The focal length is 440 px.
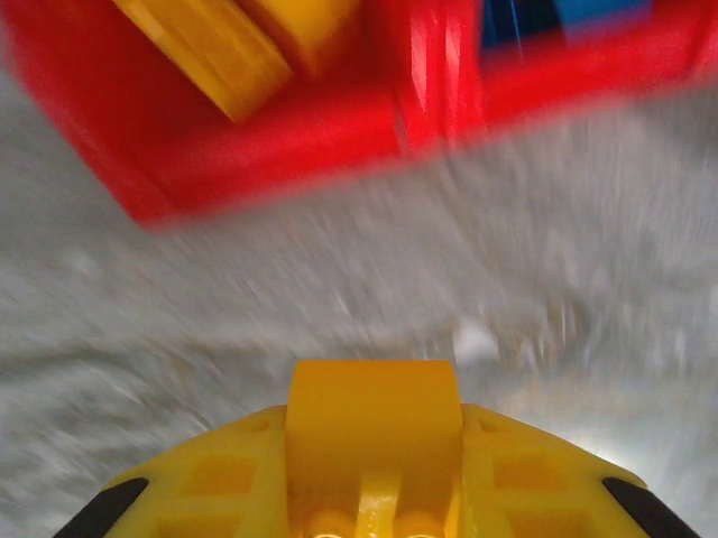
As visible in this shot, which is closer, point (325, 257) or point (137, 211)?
point (137, 211)

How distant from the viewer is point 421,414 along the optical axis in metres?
0.071

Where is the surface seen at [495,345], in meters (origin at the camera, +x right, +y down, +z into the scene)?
(0.062, 0.036, 0.208)

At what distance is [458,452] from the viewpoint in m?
0.071

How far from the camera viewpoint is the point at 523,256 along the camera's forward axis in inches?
8.18

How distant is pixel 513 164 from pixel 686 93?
94mm

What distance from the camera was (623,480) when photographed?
0.201 ft

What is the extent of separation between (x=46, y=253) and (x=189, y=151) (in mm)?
94

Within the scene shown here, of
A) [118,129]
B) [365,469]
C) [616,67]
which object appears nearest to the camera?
[365,469]

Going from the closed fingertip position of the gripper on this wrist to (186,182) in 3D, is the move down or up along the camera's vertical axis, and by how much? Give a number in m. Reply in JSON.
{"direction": "up", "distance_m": 0.066}

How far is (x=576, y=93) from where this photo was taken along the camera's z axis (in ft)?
0.560

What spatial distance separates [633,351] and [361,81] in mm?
180

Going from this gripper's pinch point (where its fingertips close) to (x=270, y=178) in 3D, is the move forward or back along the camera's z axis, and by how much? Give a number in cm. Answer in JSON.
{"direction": "forward", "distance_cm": 7.1}

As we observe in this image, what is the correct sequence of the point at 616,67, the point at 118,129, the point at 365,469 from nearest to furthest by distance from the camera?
the point at 365,469, the point at 118,129, the point at 616,67

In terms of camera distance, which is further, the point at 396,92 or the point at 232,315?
the point at 232,315

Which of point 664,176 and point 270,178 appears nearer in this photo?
point 270,178

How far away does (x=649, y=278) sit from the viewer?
213mm

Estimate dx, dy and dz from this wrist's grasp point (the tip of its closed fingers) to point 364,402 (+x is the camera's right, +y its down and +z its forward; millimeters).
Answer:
(-1, -13, -21)

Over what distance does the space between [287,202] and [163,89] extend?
71mm

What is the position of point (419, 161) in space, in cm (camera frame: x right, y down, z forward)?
(2.5, -5.0, 20.3)

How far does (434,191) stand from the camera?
20.4 cm

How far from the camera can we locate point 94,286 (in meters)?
0.193

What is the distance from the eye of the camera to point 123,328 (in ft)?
0.637

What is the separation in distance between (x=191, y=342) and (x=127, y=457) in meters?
0.059

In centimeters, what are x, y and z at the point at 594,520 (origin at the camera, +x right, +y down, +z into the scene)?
(2.8, 3.0, 5.2)

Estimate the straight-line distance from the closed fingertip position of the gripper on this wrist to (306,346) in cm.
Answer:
11.1

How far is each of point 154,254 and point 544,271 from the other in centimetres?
18.0
